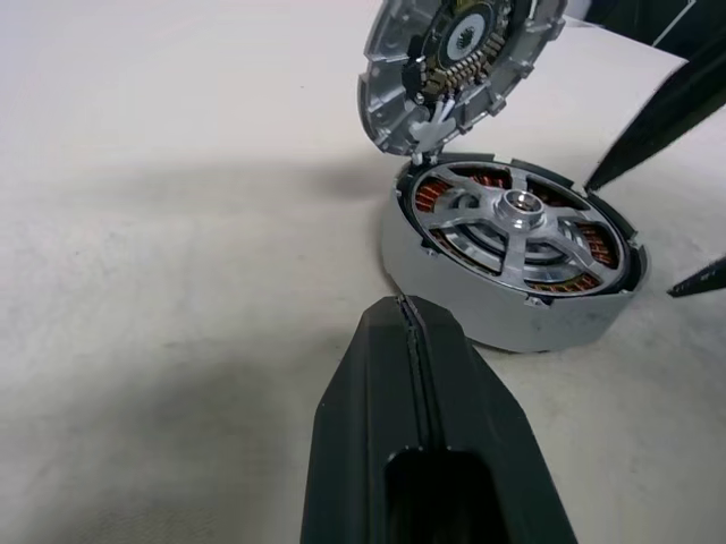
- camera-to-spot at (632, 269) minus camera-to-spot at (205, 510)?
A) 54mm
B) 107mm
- A) 54mm
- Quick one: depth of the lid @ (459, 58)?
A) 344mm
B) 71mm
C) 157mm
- C) 157mm
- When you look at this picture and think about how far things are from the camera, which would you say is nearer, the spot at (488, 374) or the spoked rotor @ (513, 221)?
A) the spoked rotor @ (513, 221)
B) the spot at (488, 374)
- B) the spot at (488, 374)
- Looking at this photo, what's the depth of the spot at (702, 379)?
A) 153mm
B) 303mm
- A) 153mm
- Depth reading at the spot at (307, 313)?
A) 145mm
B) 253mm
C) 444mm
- A) 145mm
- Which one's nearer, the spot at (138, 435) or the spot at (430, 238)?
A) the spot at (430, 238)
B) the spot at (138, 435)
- B) the spot at (138, 435)
